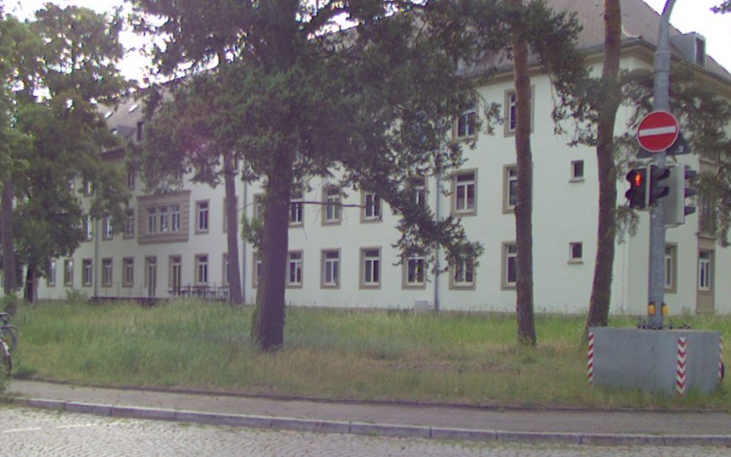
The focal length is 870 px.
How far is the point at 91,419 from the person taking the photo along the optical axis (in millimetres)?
9964

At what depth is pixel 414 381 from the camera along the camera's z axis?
13159 mm

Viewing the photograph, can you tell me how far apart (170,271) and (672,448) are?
173 ft

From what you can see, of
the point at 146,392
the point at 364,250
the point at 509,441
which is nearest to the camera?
the point at 509,441

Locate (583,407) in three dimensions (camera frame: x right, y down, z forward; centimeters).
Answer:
(290, 236, 1217)

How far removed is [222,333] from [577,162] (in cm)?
2550

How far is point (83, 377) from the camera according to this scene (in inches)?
530

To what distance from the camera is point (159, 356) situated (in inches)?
573

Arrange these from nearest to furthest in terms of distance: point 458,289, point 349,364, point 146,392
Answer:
1. point 146,392
2. point 349,364
3. point 458,289

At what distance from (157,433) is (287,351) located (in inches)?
332

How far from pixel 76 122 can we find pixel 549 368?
46.6 meters

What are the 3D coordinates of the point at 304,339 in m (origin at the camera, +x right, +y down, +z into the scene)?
(-1.36, 2.37, 19.09)

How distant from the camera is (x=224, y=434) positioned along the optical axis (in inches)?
362

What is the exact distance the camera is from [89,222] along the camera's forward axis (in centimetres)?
6702

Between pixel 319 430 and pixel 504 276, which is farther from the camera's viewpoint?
pixel 504 276

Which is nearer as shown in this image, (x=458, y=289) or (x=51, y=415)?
(x=51, y=415)

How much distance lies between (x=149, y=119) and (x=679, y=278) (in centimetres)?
3428

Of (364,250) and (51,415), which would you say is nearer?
(51,415)

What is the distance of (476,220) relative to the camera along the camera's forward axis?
43.5 metres

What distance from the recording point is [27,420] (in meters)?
9.61

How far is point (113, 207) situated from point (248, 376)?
146 ft

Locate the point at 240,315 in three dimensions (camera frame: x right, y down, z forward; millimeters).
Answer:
(-3579, 2365, 24349)

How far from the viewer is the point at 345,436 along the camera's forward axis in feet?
31.2
